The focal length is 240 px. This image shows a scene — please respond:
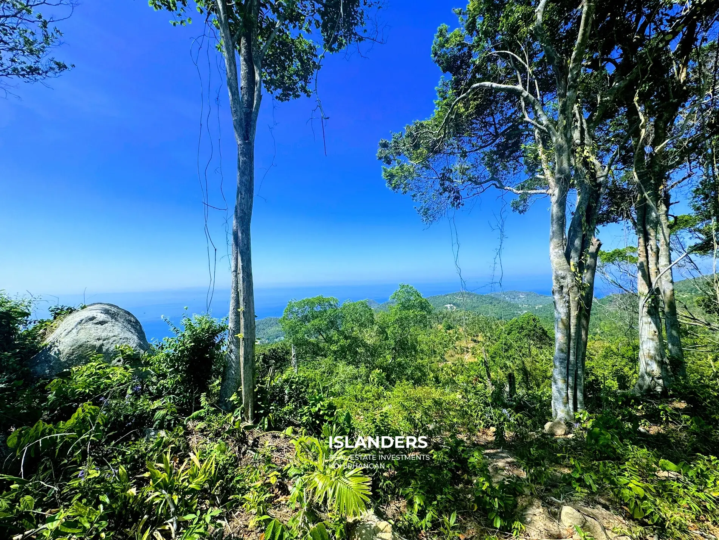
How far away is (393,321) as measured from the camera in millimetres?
13438

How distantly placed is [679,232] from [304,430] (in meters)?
10.3

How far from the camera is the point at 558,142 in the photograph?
4.01 meters

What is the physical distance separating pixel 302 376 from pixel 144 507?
9.00ft

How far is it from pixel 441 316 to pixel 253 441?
26.0 m

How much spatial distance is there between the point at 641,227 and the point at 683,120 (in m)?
2.18

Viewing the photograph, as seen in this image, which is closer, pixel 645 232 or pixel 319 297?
pixel 645 232

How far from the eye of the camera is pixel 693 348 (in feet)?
17.0

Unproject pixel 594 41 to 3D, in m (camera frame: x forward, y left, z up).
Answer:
(4.40, -4.28, 4.15)

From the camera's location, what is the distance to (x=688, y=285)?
7531mm

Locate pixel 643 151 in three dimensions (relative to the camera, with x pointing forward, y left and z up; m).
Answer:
(4.83, -5.66, 2.37)

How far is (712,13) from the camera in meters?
3.59

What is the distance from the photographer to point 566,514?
7.06 ft

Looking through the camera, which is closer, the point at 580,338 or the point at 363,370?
the point at 580,338

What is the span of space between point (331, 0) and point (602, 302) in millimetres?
12533

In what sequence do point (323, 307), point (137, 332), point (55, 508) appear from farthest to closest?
point (323, 307) > point (137, 332) > point (55, 508)

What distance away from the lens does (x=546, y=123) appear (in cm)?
419

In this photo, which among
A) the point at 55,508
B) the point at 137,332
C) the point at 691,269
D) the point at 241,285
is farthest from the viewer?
the point at 137,332

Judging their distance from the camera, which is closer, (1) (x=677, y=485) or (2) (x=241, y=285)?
(1) (x=677, y=485)

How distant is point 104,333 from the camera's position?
531 cm

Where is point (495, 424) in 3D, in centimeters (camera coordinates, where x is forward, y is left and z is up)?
(448, -251, -286)

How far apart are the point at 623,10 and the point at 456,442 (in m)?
7.64

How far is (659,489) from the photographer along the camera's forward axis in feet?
6.98
